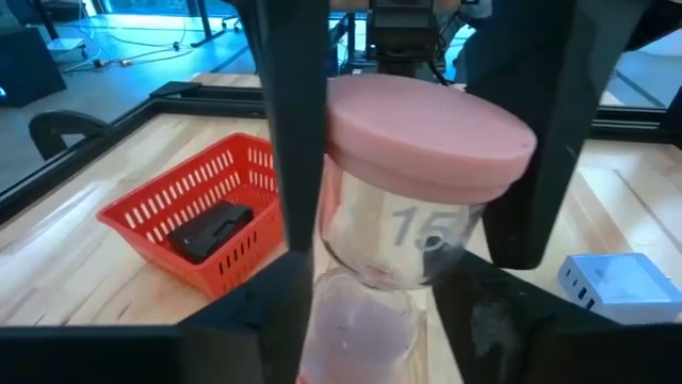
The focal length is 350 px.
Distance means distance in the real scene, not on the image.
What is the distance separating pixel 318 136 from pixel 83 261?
0.33m

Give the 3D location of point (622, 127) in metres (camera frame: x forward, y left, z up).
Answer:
(0.445, -0.364, 0.089)

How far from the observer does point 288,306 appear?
73mm

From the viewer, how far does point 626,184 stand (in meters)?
0.38

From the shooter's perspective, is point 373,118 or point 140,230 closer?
point 373,118

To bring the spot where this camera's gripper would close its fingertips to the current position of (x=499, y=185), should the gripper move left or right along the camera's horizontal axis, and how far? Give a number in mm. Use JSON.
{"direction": "right", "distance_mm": 17}

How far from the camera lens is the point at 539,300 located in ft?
0.22

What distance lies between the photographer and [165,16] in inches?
180.81

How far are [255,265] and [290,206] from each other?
0.23m

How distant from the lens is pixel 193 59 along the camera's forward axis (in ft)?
12.01

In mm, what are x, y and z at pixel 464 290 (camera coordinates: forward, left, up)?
(81, -29, -22)

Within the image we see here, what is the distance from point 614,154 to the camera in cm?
42.3

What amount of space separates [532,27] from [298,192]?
0.07 meters

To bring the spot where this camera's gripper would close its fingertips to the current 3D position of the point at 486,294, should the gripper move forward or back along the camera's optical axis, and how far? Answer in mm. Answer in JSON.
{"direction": "back", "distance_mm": 38}

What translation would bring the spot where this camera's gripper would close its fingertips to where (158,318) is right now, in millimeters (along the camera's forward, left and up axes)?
(140, 145, -70)

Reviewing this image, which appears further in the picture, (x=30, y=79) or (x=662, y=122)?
(x=30, y=79)

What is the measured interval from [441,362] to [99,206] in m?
0.36

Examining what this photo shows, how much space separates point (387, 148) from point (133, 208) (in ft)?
0.93

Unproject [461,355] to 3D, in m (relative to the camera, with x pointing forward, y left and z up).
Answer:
(0.084, -0.029, -0.039)

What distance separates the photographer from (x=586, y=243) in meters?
0.30

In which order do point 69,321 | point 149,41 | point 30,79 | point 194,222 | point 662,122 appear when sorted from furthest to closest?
point 149,41
point 30,79
point 662,122
point 194,222
point 69,321

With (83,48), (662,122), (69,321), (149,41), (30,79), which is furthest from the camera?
(149,41)

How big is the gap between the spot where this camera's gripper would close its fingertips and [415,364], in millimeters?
147

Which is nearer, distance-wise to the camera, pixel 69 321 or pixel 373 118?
pixel 373 118

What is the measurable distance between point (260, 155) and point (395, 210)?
1.003 ft

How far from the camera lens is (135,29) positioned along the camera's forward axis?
14.672 feet

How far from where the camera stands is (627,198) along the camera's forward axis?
0.35 metres
